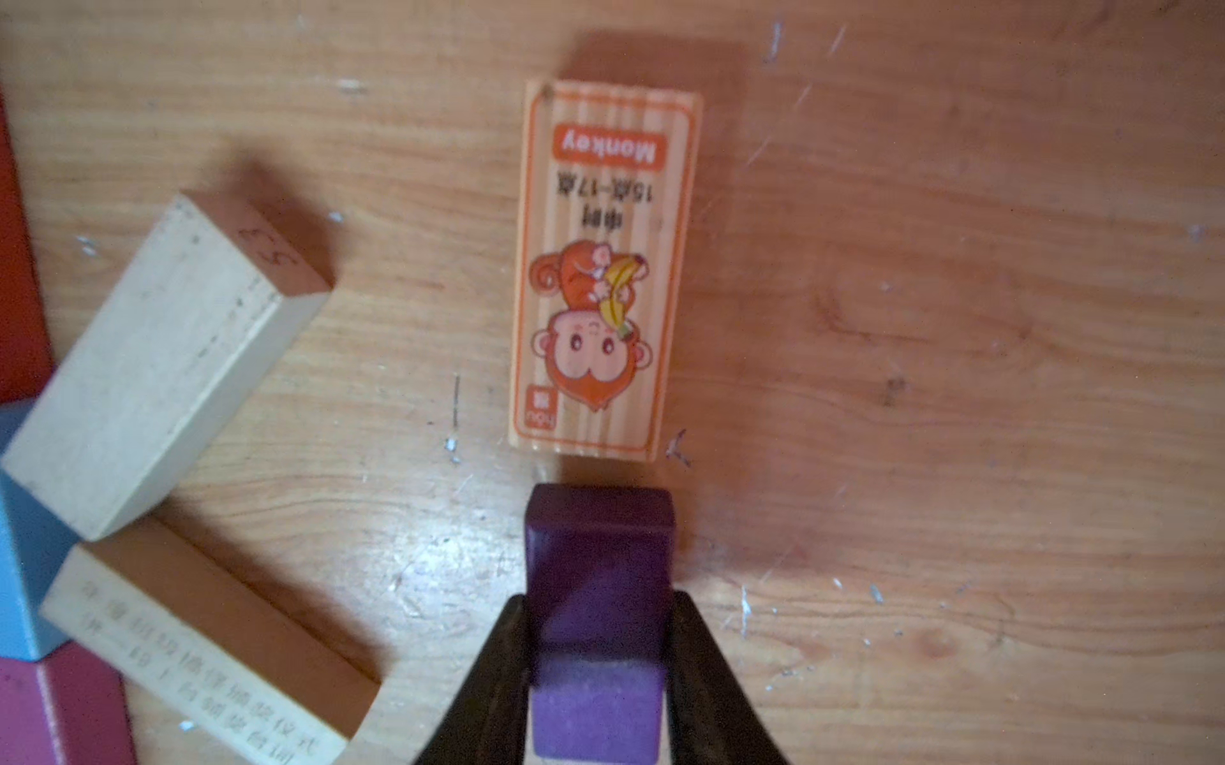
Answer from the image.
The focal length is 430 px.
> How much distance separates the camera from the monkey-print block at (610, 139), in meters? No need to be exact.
approximately 0.07m
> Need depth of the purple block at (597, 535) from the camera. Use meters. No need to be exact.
approximately 0.08m
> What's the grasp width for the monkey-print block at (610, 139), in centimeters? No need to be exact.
approximately 3cm
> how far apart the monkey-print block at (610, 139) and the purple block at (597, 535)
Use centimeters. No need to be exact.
approximately 7cm
